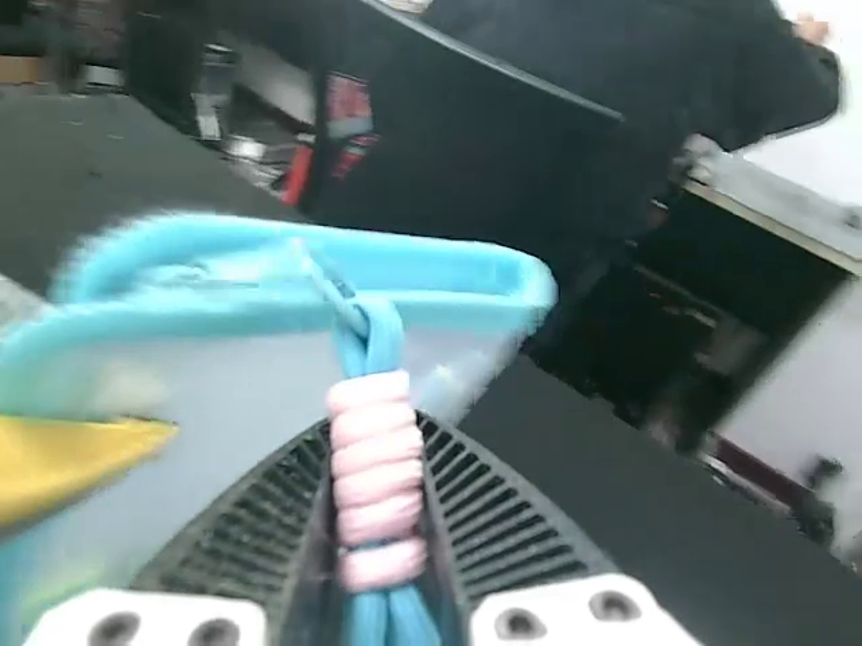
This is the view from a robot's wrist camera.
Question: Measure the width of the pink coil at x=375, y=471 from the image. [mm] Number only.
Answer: 16

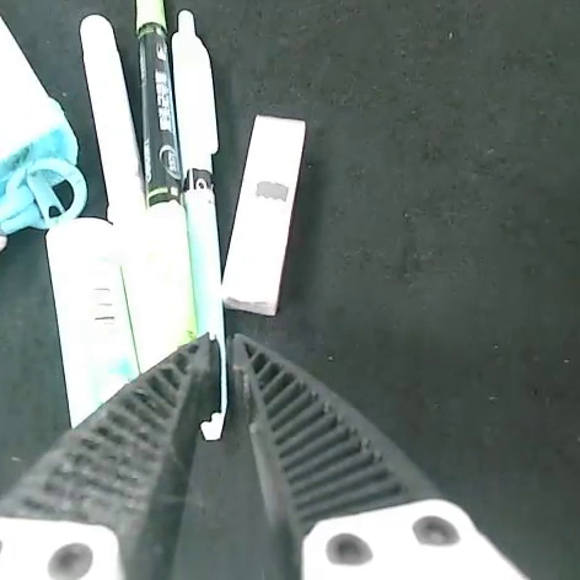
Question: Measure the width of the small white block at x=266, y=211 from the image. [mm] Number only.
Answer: 16

